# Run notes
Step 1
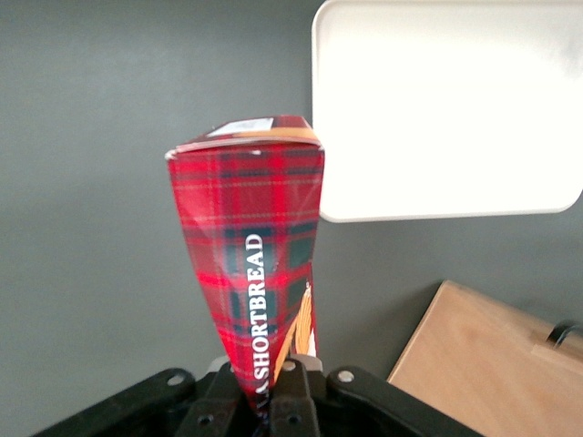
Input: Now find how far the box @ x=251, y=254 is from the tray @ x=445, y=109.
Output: Close to 44.6 cm.
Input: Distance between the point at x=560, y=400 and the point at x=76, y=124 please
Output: Approximately 58.0 cm.
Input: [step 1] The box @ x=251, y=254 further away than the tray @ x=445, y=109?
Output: no
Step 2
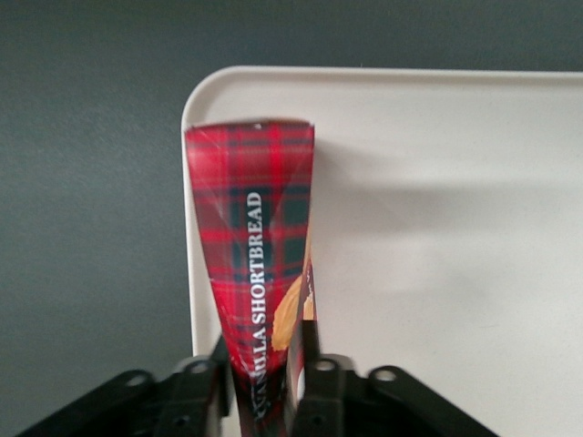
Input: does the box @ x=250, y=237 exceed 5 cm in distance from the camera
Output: yes
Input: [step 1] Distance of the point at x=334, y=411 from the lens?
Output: The depth is 10.7 cm.
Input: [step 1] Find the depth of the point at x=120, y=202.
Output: About 45.0 cm from the camera.
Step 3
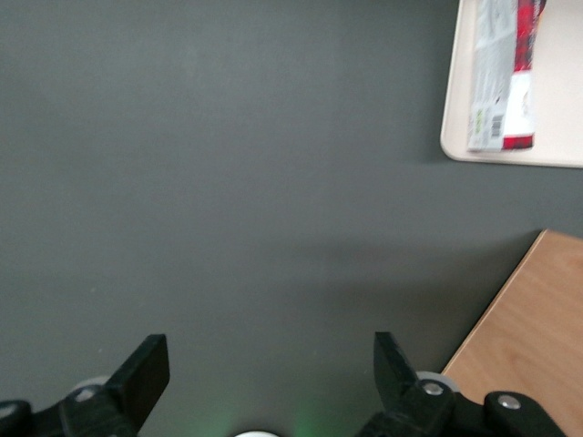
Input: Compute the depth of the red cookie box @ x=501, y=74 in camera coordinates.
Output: Approximately 45.5 cm.
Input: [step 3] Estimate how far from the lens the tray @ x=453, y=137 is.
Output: 53.3 cm.
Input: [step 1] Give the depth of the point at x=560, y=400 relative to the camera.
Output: I'd say 31.5 cm.
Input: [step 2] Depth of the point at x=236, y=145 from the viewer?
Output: It's about 9.7 cm away.
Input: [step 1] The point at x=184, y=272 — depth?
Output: The depth is 48.2 cm.
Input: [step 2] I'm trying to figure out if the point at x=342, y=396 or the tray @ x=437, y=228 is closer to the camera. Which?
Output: The point at x=342, y=396, it seems.
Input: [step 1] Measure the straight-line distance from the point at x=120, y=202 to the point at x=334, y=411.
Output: Roughly 42.3 cm.
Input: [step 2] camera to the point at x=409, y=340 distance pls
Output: I'd estimate 23.3 cm.
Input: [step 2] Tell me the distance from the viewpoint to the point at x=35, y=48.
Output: It's about 19.4 cm away.
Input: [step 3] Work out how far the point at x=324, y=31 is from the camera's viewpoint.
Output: Roughly 50.0 cm from the viewpoint.
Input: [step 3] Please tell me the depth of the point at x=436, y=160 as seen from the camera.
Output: 54.2 cm or so.
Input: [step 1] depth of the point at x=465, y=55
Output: That's 43.7 cm.
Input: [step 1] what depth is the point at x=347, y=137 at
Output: 45.1 cm.
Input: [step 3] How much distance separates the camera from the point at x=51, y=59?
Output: It's about 50.6 cm away.
